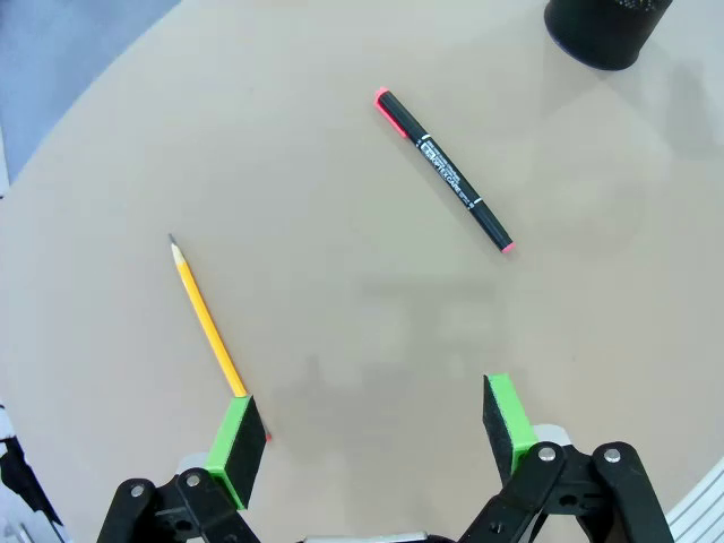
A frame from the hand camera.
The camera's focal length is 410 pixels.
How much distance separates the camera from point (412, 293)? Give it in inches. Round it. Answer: 10in
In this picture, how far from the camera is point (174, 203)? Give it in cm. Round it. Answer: 28cm
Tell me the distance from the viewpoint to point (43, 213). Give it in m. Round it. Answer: 0.31m
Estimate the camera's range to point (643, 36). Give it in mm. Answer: 199mm
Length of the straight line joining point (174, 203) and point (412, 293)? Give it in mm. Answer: 188mm
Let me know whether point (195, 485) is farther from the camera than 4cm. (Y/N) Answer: Y
